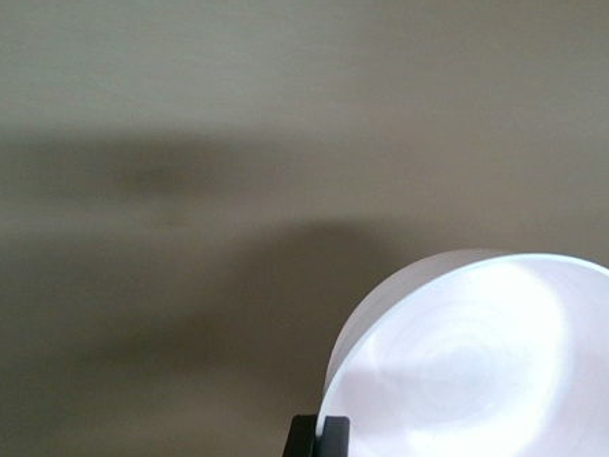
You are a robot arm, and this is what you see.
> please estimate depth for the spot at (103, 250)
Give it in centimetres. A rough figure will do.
26 cm
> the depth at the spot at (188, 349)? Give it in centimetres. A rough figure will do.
28 cm
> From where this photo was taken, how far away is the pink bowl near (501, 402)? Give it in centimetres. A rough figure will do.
18 cm
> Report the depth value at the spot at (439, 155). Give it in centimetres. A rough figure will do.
29 cm
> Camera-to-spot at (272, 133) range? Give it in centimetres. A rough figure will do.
27 cm
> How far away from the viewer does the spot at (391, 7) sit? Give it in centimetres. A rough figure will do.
27 cm
